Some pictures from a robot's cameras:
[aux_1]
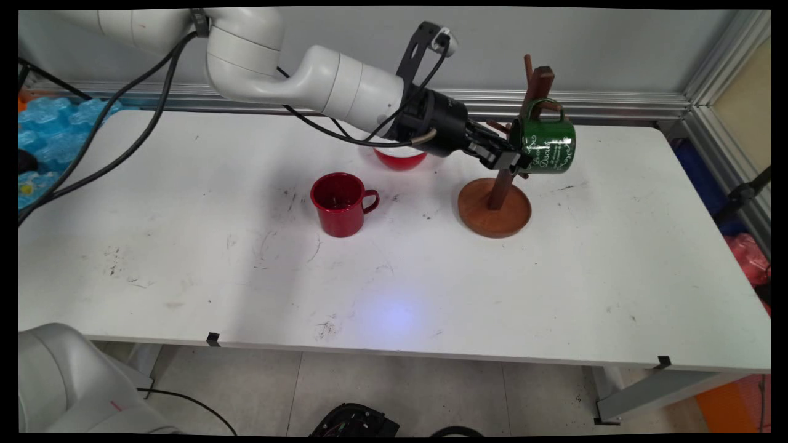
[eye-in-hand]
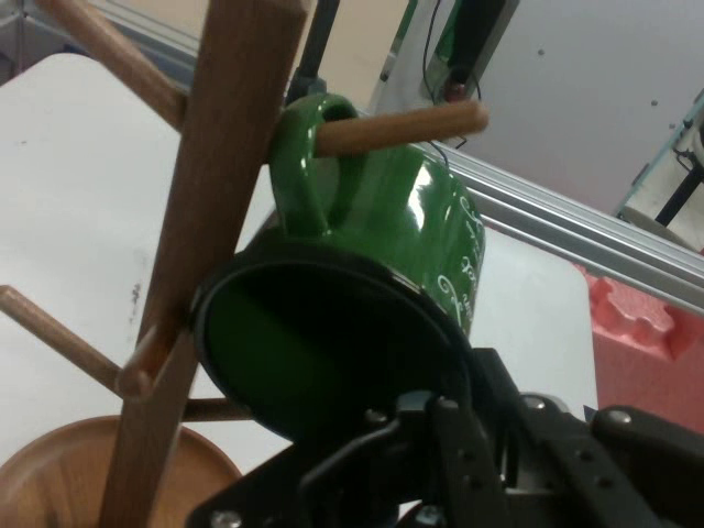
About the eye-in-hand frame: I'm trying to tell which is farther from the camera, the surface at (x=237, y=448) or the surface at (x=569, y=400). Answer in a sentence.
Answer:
Ranking the surface at (x=237, y=448) and the surface at (x=569, y=400) by depth, the farther comes out as the surface at (x=569, y=400).
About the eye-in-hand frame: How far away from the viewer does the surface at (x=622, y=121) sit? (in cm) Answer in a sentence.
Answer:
From the lens, the surface at (x=622, y=121) is about 102.7 cm away.
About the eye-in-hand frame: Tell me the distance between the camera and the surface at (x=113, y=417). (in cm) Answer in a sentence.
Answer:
Measured from the camera, the surface at (x=113, y=417) is 39.1 cm away.
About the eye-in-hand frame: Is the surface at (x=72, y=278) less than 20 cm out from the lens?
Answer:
no
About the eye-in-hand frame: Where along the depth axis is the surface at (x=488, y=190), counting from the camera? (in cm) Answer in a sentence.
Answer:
In camera coordinates, the surface at (x=488, y=190) has a depth of 87.4 cm.
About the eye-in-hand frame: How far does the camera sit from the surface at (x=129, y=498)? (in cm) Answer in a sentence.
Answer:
The surface at (x=129, y=498) has a depth from the camera of 26.2 cm.
